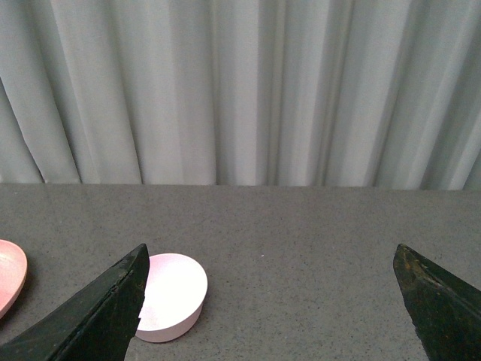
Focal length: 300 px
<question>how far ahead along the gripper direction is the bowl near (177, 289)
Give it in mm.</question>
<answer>Close to 228mm.</answer>
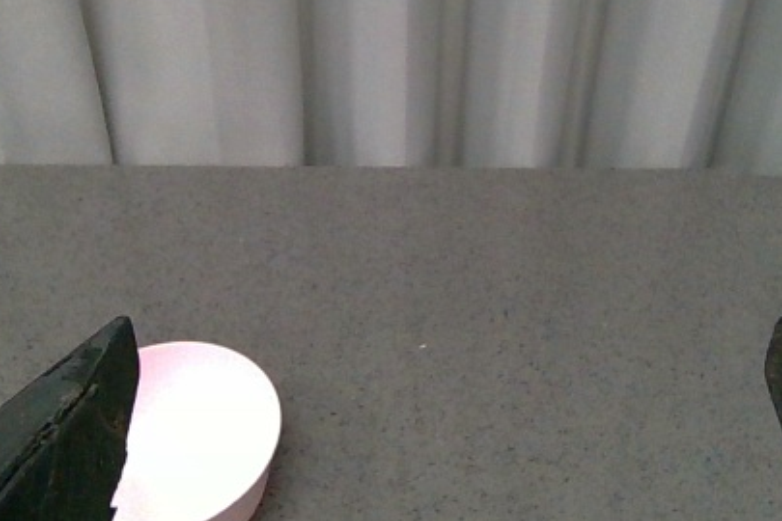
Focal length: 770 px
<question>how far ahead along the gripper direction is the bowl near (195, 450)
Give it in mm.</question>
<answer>Close to 216mm.</answer>
